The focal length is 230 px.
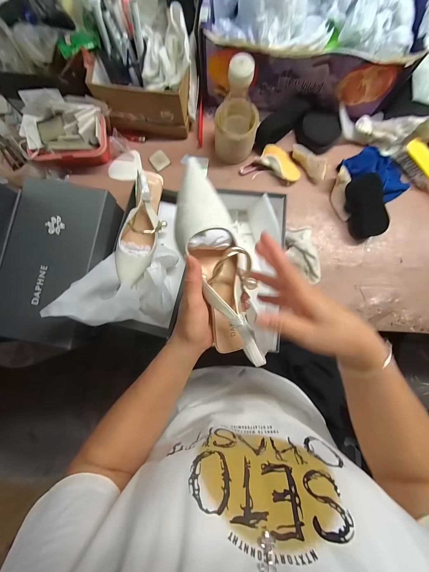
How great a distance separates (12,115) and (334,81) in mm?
735

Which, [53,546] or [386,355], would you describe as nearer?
[53,546]

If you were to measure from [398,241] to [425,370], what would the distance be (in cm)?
59.7

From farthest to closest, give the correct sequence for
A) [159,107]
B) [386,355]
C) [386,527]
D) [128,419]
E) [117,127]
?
[117,127] > [159,107] > [128,419] > [386,355] > [386,527]

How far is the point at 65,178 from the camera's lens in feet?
1.748

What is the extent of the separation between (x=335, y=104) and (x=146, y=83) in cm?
40.2

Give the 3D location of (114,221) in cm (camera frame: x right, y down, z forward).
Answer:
(-20.5, -13.3, 47.2)

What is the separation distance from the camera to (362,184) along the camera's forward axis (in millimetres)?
478

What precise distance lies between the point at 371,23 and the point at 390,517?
0.691 metres

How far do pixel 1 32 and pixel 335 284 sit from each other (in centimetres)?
79.5

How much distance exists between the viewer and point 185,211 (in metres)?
0.258

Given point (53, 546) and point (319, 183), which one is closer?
point (53, 546)

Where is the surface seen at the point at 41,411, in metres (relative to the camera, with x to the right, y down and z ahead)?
(-0.848, 0.612, 1.128)

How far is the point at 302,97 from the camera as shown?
0.502 meters

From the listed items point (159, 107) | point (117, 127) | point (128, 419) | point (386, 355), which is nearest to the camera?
point (386, 355)

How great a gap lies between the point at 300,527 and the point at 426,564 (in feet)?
0.287

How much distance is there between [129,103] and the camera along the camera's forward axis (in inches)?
18.48

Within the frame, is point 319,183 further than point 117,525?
Yes

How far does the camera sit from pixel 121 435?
281mm

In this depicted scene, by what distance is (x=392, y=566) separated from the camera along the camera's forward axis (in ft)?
0.516

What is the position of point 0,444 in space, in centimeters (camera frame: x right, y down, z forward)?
(-104.5, 77.2, 112.6)

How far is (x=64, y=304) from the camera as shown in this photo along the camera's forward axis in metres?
0.331

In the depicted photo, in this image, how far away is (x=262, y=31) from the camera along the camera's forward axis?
429 millimetres
